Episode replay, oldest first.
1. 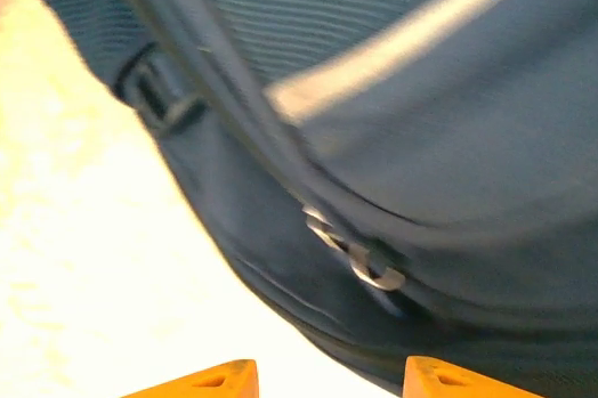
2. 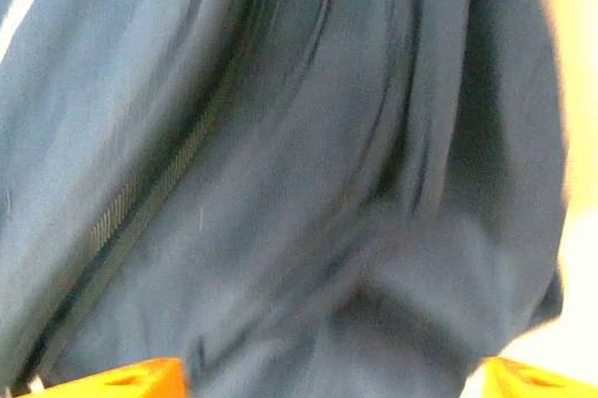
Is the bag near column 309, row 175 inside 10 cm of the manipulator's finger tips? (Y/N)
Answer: Y
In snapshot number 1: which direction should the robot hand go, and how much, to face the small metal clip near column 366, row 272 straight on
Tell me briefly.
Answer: The move is 0.9 cm right and 0.5 cm up.
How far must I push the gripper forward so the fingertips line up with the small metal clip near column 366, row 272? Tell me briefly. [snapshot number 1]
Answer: Approx. 3.3 cm.
